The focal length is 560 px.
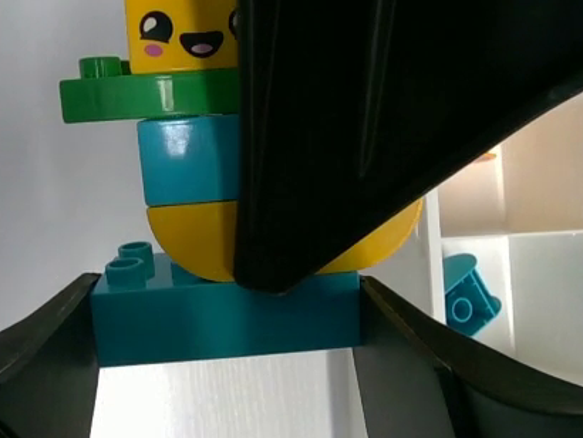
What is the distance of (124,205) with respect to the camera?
0.286m

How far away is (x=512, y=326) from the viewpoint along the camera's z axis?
38.5cm

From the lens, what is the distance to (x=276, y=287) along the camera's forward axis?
0.120 metres

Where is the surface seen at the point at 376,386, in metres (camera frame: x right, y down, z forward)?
(0.018, 0.036, 0.122)

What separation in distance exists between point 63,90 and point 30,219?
0.565 feet

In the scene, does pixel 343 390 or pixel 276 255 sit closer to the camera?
pixel 276 255

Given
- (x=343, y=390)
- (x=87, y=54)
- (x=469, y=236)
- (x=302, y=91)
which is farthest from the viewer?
(x=469, y=236)

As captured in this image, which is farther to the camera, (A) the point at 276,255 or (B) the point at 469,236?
(B) the point at 469,236

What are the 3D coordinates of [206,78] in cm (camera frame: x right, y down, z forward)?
(-1.8, -3.0, 11.7)

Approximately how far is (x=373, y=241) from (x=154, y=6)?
2.74 inches

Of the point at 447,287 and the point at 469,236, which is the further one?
the point at 469,236

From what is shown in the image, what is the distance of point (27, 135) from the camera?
267mm

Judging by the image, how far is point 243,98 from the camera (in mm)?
99

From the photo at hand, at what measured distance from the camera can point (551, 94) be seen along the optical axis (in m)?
0.092

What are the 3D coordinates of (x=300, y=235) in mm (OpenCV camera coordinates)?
(2, 3, 111)

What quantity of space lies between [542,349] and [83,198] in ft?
0.958

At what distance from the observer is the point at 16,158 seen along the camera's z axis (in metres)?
0.264

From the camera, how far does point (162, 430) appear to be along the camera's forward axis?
0.951ft

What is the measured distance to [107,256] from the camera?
0.281 m

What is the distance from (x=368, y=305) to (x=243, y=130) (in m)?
0.050

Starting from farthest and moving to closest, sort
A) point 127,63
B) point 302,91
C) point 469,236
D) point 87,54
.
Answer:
1. point 469,236
2. point 87,54
3. point 127,63
4. point 302,91
